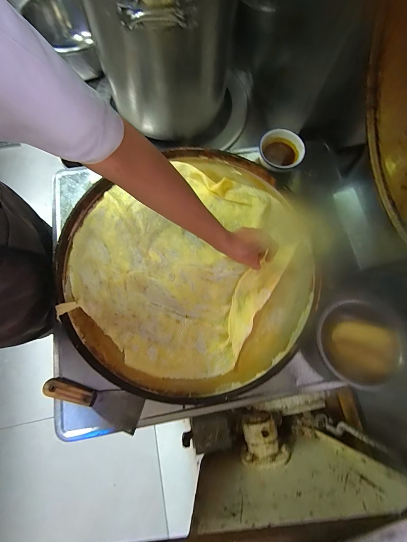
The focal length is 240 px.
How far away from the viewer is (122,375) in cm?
43.5

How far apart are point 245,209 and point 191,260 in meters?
0.172

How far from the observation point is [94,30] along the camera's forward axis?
1.922 feet

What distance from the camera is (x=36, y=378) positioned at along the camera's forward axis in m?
1.119

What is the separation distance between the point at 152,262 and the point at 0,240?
0.254 metres

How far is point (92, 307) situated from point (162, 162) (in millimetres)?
306

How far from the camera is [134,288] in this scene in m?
0.478

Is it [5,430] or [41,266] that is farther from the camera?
[5,430]

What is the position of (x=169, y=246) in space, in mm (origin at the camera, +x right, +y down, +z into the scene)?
(-73, -52, 510)

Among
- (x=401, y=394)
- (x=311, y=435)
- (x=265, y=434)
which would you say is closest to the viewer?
(x=265, y=434)

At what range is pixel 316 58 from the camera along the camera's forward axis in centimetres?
84.0

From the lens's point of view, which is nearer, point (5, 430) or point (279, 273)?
point (279, 273)

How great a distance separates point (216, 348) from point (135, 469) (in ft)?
3.431

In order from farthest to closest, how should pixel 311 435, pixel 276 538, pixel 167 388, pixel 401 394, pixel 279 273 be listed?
pixel 401 394
pixel 311 435
pixel 279 273
pixel 167 388
pixel 276 538

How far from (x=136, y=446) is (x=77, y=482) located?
0.876 ft

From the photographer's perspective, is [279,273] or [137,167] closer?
[137,167]

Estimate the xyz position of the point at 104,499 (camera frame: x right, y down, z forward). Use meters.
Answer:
(-0.419, 0.962, 1.003)

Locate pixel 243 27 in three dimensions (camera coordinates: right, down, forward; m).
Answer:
(0.169, -1.032, 1.008)

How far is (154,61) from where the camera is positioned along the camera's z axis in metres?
0.620

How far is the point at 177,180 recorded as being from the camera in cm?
32.7

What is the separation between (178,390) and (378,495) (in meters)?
0.382

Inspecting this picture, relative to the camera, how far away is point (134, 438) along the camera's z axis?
47.16 inches

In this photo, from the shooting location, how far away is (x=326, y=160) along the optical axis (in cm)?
61.4
